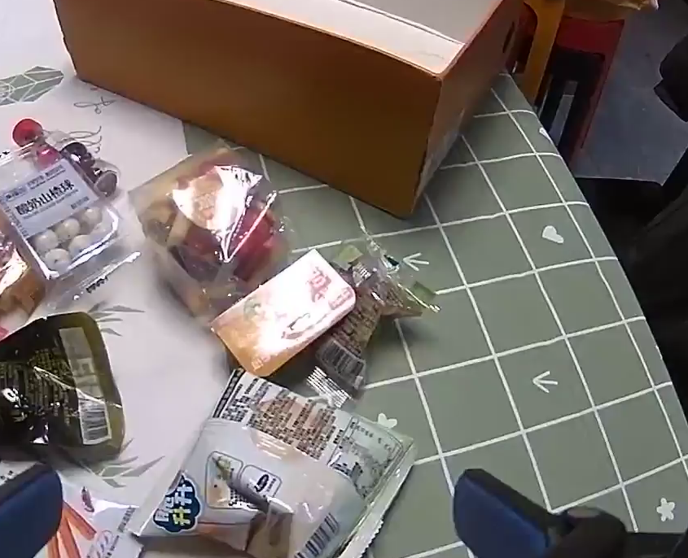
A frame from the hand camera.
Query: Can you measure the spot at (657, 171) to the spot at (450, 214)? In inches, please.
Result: roughly 55.3 in
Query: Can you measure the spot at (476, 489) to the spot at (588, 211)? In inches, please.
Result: roughly 13.2 in
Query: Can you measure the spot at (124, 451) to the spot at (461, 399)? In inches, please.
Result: roughly 7.1 in
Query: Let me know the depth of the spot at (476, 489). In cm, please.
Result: roughly 12.0 cm
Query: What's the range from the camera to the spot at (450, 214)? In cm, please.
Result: roughly 38.9 cm
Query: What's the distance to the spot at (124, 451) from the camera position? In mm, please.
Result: roughly 287 mm
